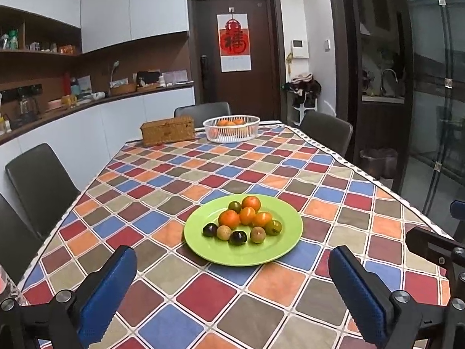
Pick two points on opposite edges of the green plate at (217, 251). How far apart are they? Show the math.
Physical size ~ 22.0 cm
Opposite edges: (184, 229), (302, 229)
Size in pixels = 302 - 184 = 118 px
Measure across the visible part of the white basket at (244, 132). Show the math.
Physical size ~ 23.1 cm
Opposite edges: (205, 130), (258, 127)
Size in pixels = sqrt((258 - 205)**2 + (130 - 127)**2) = 53 px
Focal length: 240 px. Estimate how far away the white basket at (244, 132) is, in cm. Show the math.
Depth = focal length * physical size / size in pixels = 240 * 23.1 / 53 = 104.6 cm
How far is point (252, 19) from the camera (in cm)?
217.5
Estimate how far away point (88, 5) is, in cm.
140.9
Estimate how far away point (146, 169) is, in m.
0.792
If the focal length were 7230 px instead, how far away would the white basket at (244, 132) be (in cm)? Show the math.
Depth = focal length * physical size / size in pixels = 7230 * 23.1 / 53 = 3151.2 cm
